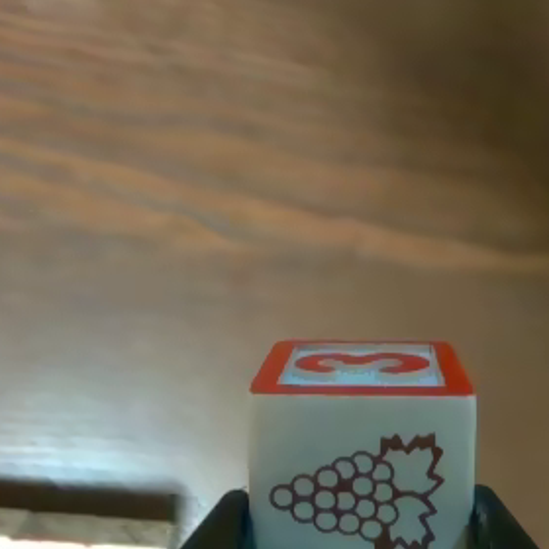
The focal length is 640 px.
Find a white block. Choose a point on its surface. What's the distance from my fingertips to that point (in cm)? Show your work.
Where the fingertips would meet: at (347, 544), depth ≈ 9.5 cm
White block: at (365, 404), depth ≈ 8.4 cm
Ahead = object depth − fingertip depth = 8.4 − 9.5 = -1.1 cm
Right of the fingertips ≈ 0.2 cm
Down from the fingertips ≈ -2.3 cm
Total distance = √(ahead² + right² + down²) = √((-1.1)² + 0.2² + (-2.3)²) = 2.6 cm
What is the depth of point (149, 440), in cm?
28.5
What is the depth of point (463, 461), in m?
0.085
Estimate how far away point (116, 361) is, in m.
0.281
